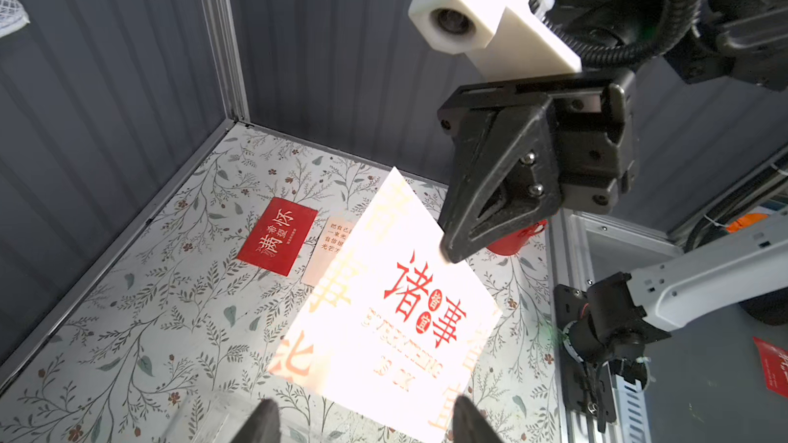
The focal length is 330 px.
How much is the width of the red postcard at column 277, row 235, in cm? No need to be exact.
9 cm
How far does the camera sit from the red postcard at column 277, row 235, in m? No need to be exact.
0.59 m
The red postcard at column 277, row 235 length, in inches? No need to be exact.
5 in
